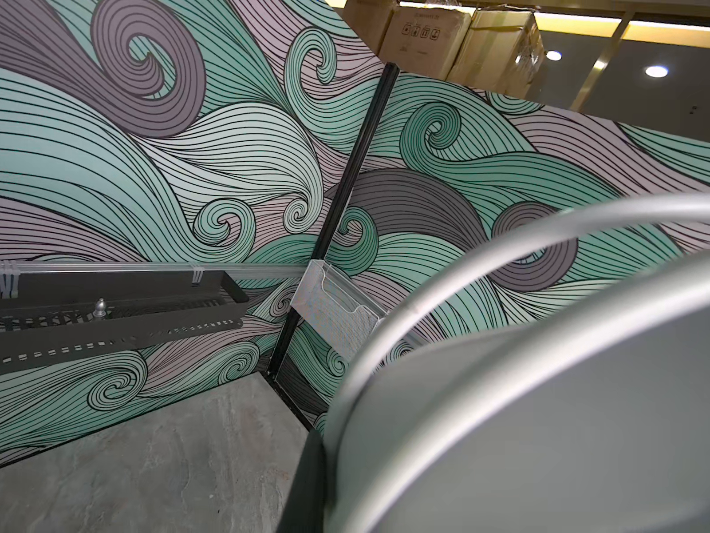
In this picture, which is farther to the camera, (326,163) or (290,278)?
(290,278)

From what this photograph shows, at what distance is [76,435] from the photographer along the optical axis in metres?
0.59

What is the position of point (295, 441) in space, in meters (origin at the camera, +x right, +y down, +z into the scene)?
(-0.172, 0.467, 0.831)

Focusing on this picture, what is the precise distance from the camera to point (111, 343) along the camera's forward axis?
0.41 meters

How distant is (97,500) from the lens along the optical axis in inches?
20.24

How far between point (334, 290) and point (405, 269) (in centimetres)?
19.6

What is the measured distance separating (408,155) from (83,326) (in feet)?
2.42

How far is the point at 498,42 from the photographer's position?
5.697ft

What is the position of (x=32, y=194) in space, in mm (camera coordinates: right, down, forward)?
(-461, -96, 387)

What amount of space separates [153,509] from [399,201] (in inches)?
32.90

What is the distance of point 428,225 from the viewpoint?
765mm

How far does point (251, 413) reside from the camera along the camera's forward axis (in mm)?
839

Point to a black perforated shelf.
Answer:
[84, 318]

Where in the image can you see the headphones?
[554, 415]

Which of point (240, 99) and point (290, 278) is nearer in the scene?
point (240, 99)

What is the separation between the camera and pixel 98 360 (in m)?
0.57

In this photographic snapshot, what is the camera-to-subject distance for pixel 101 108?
40.6 cm

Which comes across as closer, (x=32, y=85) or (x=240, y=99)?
(x=32, y=85)

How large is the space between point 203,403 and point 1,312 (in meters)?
0.52
